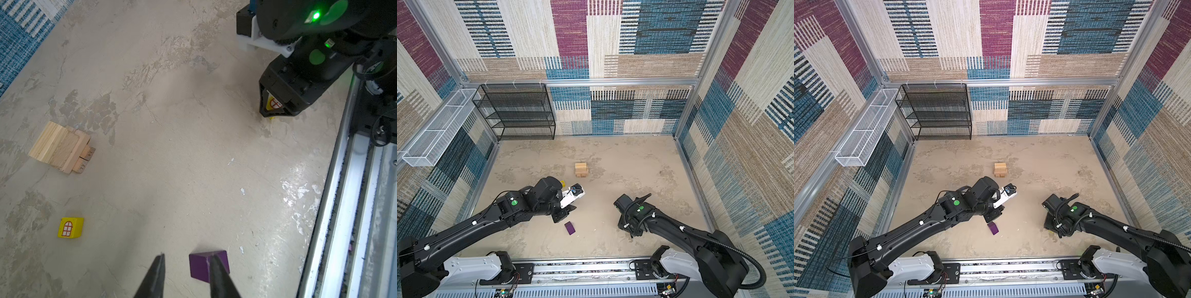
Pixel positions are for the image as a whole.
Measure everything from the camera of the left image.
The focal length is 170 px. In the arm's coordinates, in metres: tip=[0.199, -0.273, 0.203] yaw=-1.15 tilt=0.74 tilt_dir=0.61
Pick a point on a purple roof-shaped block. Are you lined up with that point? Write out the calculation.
Purple roof-shaped block: at (202, 267)
Spot straight below the gripper: (206, 215)
Gap right in the image ≈ -0.007 m
Gap up in the image ≈ -0.063 m
Image right, in the arm's axes = (cos(yaw), sin(yaw)) = (cos(-1.15), sin(-1.15)) = (0.408, -0.913)
Image up, in the arm's axes = (-sin(yaw), cos(yaw)) = (0.913, 0.408)
Move = gap right × image right + gap up × image up = -0.007 × (0.408, -0.913) + (-0.063) × (0.913, 0.408) = (-0.060, -0.019) m
Goal = tip + move = (0.199, -0.273) + (-0.060, -0.019) = (0.139, -0.292) m
Distance to move = √((-0.060)² + (-0.019)²) = 0.063 m
Lined up (within 0.02 m)? 0.063 ≥ 0.02, so no
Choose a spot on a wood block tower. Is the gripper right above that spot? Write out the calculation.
Wood block tower: at (63, 147)
Spot straight below the gripper: (206, 215)
Gap right in the image ≈ -0.237 m
Gap up in the image ≈ 0.107 m
Image right, in the arm's axes = (cos(yaw), sin(yaw)) = (cos(-1.15), sin(-1.15)) = (0.408, -0.913)
Image up, in the arm's axes = (-sin(yaw), cos(yaw)) = (0.913, 0.408)
Move = gap right × image right + gap up × image up = -0.237 × (0.408, -0.913) + 0.107 × (0.913, 0.408) = (0.001, 0.260) m
Goal = tip + move = (0.199, -0.273) + (0.001, 0.260) = (0.200, -0.013) m
Distance to move = √(0.001² + 0.260²) = 0.260 m
Lined up (within 0.02 m)? 0.260 ≥ 0.02, so no
